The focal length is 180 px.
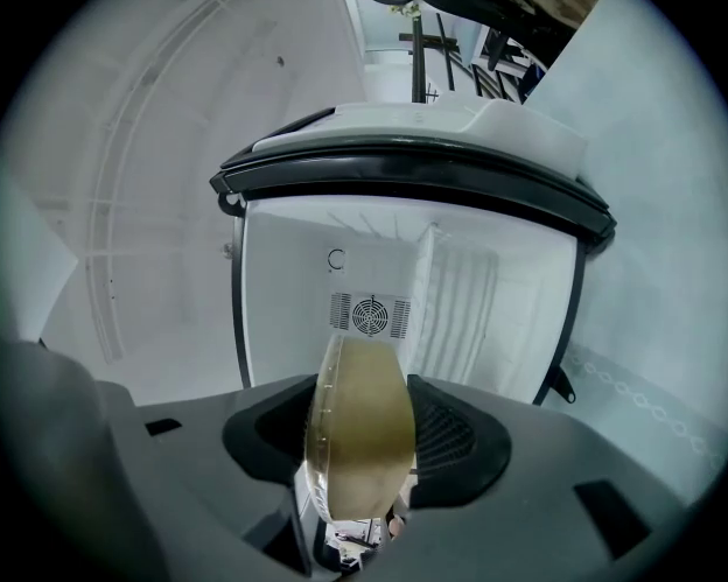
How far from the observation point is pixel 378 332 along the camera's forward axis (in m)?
0.396

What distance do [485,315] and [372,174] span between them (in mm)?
348

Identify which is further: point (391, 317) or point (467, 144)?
point (391, 317)

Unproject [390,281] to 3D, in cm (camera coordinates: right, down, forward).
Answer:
(5.6, -2.0, 37.4)

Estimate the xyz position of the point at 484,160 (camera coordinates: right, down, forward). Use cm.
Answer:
(9.4, -10.2, 10.2)

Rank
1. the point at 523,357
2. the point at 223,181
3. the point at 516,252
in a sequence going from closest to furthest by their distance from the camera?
the point at 223,181 → the point at 523,357 → the point at 516,252

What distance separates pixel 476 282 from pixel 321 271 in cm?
34.4

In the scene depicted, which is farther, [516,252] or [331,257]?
[331,257]

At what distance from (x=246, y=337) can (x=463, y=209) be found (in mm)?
309

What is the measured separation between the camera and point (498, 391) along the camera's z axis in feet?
0.739

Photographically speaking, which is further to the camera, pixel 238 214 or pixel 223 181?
pixel 238 214

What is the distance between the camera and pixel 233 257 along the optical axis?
0.672ft

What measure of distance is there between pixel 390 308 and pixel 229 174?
356 millimetres

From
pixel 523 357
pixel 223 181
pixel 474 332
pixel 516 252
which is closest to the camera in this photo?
pixel 223 181

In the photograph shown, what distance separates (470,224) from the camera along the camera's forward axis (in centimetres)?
16.5

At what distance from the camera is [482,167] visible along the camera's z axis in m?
0.105

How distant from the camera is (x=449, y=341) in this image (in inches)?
14.49

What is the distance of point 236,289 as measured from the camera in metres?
0.211

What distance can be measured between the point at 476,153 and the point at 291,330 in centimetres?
36.6

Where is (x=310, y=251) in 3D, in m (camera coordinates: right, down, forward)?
(-0.110, -0.082, 0.350)

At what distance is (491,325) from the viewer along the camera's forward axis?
0.295 m

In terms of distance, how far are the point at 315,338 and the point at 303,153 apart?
391mm

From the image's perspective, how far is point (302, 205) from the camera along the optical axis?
0.593 ft
